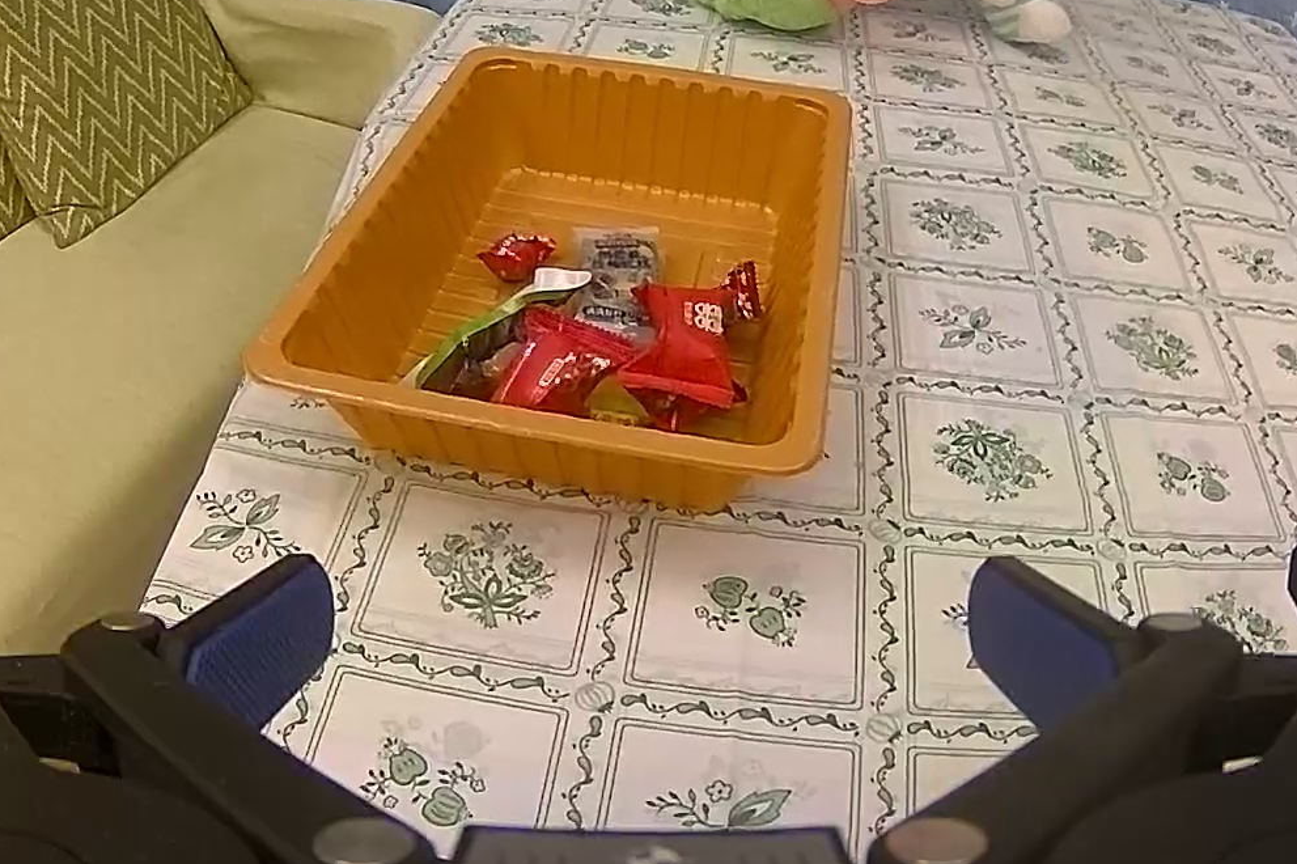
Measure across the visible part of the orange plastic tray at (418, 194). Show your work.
Physical size ~ 21.9 cm
Edge pixels: (323, 241), (837, 312)
Size in the image = sqrt((837 - 323)**2 + (312 - 241)**2) = 519 px
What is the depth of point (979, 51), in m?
0.711
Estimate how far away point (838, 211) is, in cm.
43.8
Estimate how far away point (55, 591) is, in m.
0.744
